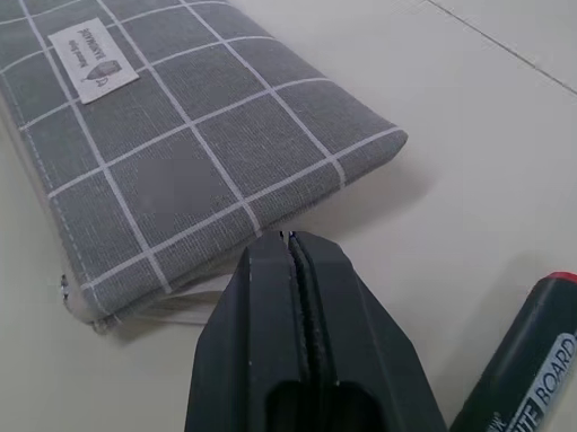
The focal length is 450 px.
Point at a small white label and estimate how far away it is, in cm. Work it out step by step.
Position in the image: (99, 69)
Edges: (66, 70), (117, 45)
Span in the image = √((117 - 66)² + (70 - 45)²) = 57 px
Real span ≈ 2.4 cm
Depth = focal length · real span / span in the image = 450 · 2.4 / 57 = 18.9 cm
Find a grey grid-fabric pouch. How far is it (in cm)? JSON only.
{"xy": [159, 176], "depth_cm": 15.2}
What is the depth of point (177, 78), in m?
0.179
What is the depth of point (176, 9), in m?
0.215
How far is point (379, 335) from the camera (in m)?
0.064
